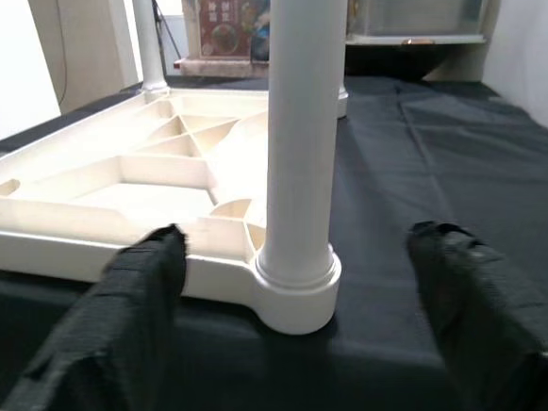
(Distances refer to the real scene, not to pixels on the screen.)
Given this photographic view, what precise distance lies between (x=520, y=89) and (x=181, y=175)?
71.8 centimetres

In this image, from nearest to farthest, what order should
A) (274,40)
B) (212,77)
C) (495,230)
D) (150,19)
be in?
(274,40) < (495,230) < (150,19) < (212,77)

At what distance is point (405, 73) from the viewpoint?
0.95 metres

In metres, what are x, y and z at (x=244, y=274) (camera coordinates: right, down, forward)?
(-0.017, 0.039, 0.219)

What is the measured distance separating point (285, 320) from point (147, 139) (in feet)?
1.16

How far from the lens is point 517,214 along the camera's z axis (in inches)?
14.16

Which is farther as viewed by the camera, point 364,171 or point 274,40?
point 364,171

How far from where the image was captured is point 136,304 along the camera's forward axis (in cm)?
6.8

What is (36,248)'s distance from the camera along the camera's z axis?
0.26 metres

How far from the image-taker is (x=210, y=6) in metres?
1.24

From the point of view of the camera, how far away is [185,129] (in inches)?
20.07

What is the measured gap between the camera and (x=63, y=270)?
0.861ft

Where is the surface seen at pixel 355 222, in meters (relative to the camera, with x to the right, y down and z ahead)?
(0.072, 0.015, 0.342)

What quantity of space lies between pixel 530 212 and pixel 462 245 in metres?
0.34

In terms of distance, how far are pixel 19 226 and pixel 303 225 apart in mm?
242

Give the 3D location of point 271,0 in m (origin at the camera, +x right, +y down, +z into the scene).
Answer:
(-0.001, -0.082, 0.151)

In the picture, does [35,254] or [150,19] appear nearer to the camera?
[35,254]

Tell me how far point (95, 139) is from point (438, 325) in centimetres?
50.4

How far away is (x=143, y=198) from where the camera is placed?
379mm

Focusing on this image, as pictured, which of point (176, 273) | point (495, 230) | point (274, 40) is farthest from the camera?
point (495, 230)

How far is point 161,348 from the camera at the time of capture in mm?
80

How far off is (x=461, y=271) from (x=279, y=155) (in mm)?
105
